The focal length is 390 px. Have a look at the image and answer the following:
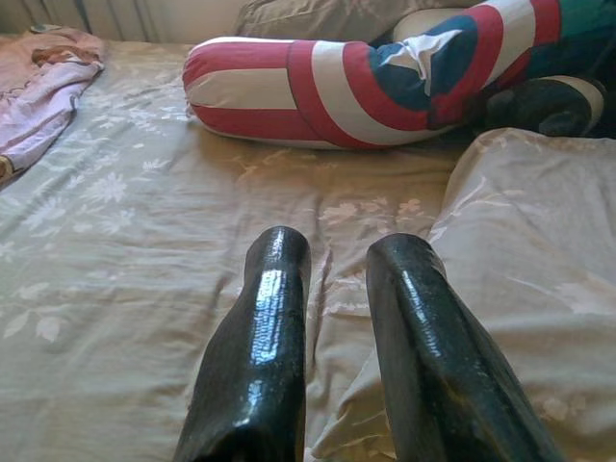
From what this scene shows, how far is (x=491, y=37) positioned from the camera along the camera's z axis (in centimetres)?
69.4

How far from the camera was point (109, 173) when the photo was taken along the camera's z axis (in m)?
0.737

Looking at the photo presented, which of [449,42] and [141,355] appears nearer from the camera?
[141,355]

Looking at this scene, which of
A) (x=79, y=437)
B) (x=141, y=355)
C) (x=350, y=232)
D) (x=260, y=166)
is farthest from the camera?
(x=260, y=166)

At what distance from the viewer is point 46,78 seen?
3.115 feet

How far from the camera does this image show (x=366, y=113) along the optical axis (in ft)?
2.357

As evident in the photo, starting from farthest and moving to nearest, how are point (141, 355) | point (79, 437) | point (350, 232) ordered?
point (350, 232) > point (141, 355) > point (79, 437)

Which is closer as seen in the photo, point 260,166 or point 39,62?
point 260,166

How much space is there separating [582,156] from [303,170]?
471mm

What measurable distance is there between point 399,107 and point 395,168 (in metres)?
0.118

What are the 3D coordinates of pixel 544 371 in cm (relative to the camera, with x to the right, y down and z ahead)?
(19.3, 11.4, 31.7)

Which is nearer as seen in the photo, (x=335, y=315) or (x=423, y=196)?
(x=335, y=315)

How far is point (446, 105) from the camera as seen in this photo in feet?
2.390

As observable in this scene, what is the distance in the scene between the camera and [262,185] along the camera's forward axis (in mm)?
734

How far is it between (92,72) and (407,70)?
34.99 inches

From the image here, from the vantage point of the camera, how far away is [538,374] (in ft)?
1.032

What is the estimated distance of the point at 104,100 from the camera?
995mm

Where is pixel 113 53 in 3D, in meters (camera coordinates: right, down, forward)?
(-0.650, -0.592, 1.294)

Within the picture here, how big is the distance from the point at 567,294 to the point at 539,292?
0.026 meters

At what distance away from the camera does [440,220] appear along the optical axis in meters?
0.600

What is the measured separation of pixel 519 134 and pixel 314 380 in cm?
54.1

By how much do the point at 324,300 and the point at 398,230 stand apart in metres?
0.200

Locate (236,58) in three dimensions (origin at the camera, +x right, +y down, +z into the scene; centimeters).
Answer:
(-13.9, -33.2, 74.8)
